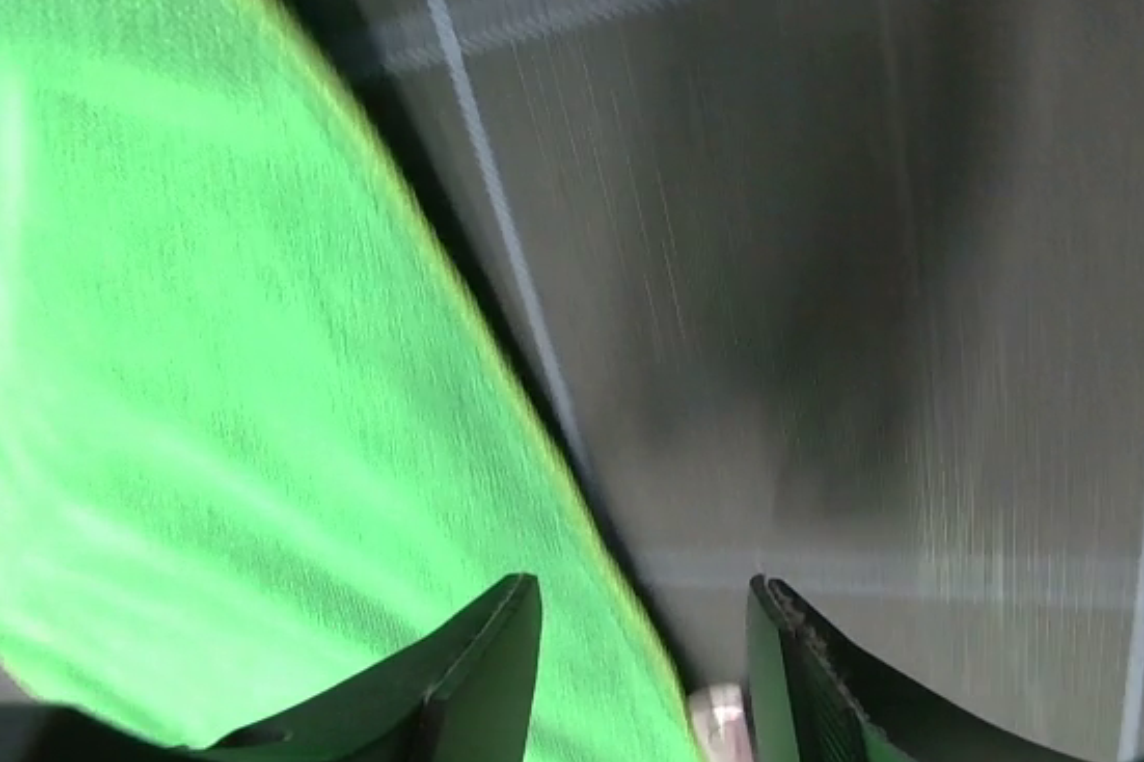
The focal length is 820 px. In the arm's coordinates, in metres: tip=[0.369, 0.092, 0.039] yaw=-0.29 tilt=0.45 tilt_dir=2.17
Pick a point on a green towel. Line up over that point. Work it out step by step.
Green towel: at (270, 453)
Where the gripper would land: (688, 513)
Offset right in the picture ≈ -0.105 m
Offset up in the picture ≈ -0.004 m
Picture right, in the arm's axes = (cos(yaw), sin(yaw)) = (cos(-0.29), sin(-0.29)) = (0.958, -0.286)
Picture up, in the arm's axes = (-sin(yaw), cos(yaw)) = (0.286, 0.958)
Move = offset right × picture right + offset up × picture up = -0.105 × (0.958, -0.286) + (-0.004) × (0.286, 0.958) = (-0.102, 0.026) m
New position = tip + move = (0.369, 0.092) + (-0.102, 0.026) = (0.267, 0.118) m
Length of the move = √((-0.102)² + 0.026²) = 0.105 m
Lined up to begin with (within 0.02 m)? 0.105 ≥ 0.02, so no
